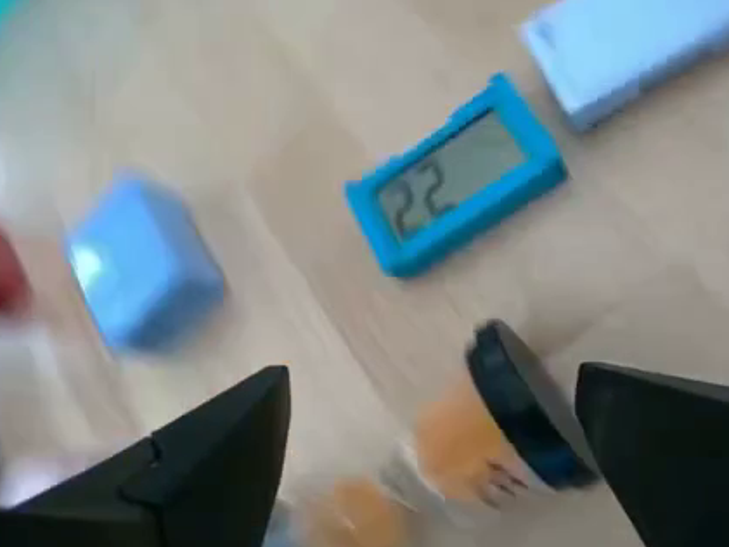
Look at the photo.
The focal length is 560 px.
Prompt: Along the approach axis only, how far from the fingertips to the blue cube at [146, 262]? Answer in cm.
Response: 10.0

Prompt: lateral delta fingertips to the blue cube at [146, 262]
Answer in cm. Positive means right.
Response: -9.9

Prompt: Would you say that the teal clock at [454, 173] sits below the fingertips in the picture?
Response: no

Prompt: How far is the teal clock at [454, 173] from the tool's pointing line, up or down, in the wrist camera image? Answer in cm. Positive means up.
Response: 3.0

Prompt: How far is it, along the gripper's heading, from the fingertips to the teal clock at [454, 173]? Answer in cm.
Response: 7.9

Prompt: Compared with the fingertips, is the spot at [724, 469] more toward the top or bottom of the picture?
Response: bottom

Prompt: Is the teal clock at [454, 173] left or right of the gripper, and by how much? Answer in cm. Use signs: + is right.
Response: 1.0

